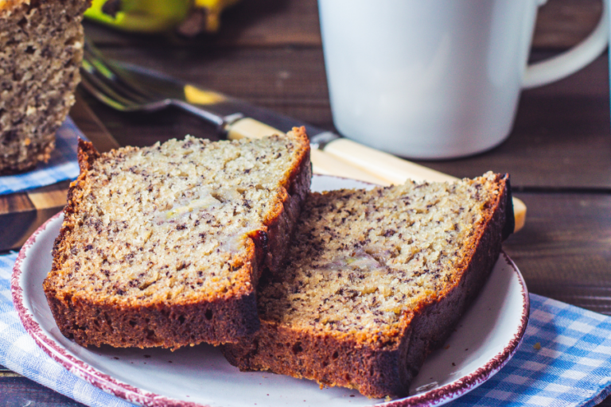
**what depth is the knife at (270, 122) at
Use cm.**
About 41.4cm.

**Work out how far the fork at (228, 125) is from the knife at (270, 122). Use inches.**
Straight line: 0.8in.

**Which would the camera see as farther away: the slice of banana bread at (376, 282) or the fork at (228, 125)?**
the fork

